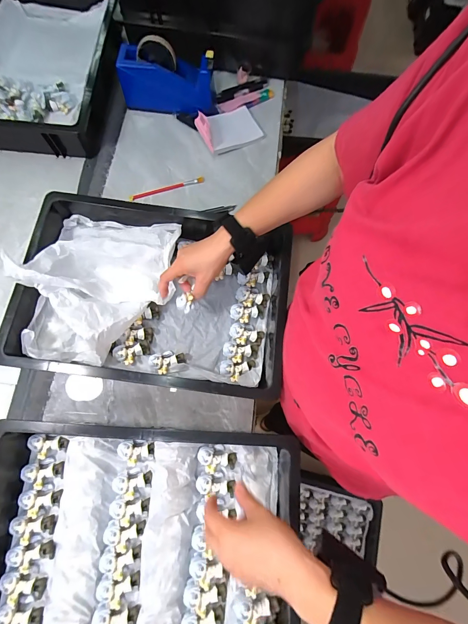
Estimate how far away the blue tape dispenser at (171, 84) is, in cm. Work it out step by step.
Opposite edges: (117, 75), (212, 84)
Actual span across the line of sight ≈ 20.1 cm
Span in the image = sqrt((212 - 117)^2 + (84 - 75)^2) = 95 px
Focal length ≈ 300 px
Distance = focal length * actual span / span in the image = 300 * 20.1 / 95 = 63.5 cm
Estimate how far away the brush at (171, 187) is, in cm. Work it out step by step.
Opposite edges: (129, 199), (204, 178)
Actual span across the line of sight ≈ 16.9 cm
Span in the image = sqrt((204 - 129)^2 + (199 - 178)^2) = 78 px
Distance = focal length * actual span / span in the image = 300 * 16.9 / 78 = 65.0 cm
